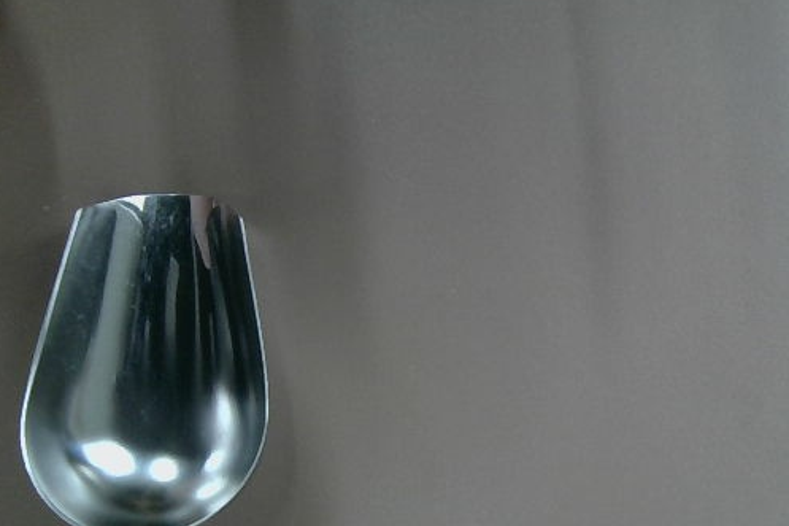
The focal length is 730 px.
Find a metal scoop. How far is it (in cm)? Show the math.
Pixel: (150, 369)
Endpoints: (19, 427), (236, 492)
Size in pixels = √((236 − 19)² + (492 − 427)²) = 227 px
Physical size ≈ 9.0 cm
Depth = focal length × physical size / size in pixels = 730 × 9.0 / 227 = 28.9 cm
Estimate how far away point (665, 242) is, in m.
0.347
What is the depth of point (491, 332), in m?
0.344
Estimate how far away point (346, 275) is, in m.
0.338
